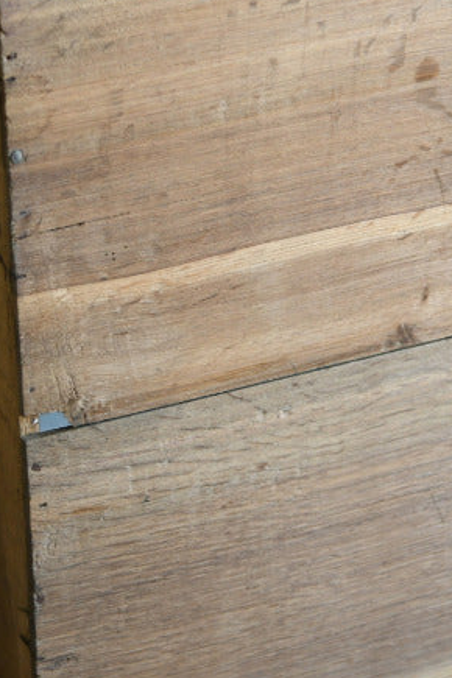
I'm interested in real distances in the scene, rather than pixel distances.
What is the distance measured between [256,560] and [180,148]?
0.34 metres

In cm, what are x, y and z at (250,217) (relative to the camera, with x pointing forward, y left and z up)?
(154, -2, 9)

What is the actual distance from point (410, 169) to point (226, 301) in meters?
0.17

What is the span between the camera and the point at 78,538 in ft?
5.15

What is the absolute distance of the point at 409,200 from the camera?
1592 millimetres

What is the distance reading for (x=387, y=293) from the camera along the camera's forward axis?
63.4 inches

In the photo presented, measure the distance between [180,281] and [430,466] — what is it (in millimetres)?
281

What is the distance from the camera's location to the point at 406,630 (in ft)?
5.65

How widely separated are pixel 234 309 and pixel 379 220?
0.42ft

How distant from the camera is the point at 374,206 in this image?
1.58 metres

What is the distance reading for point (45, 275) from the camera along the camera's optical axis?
1486mm

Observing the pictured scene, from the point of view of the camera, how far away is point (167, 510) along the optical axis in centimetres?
160

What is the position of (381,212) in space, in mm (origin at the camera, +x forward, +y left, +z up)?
(1584, -114, 93)

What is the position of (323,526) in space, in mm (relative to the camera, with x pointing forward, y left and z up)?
(1664, -75, -143)

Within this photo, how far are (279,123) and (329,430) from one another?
0.83 feet

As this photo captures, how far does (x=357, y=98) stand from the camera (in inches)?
60.7

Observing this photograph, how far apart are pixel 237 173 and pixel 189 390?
16 centimetres

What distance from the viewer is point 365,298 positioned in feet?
5.27
